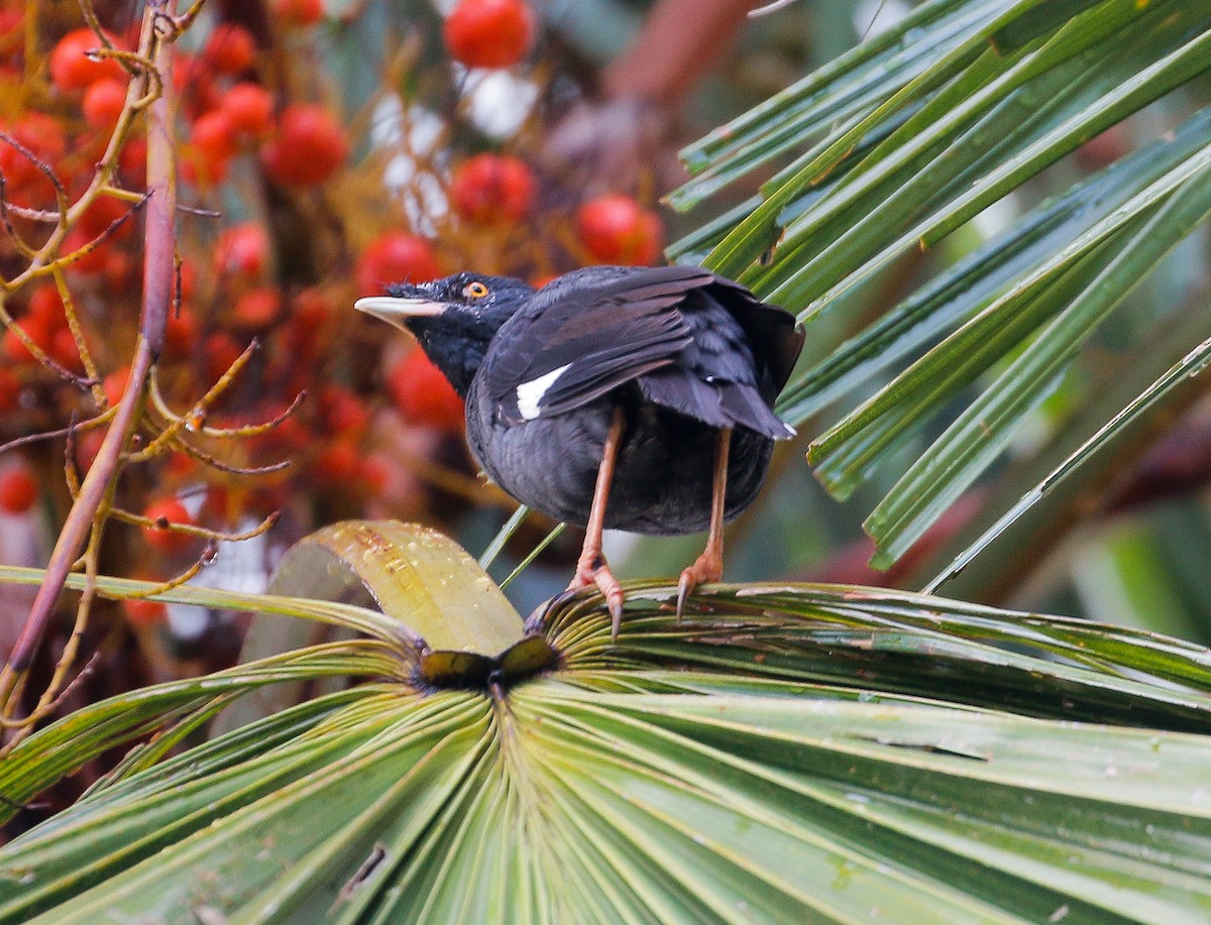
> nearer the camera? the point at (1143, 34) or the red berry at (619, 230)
the point at (1143, 34)
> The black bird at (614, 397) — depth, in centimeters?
74.4cm
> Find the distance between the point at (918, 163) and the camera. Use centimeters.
59.5cm
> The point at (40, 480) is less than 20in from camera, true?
no
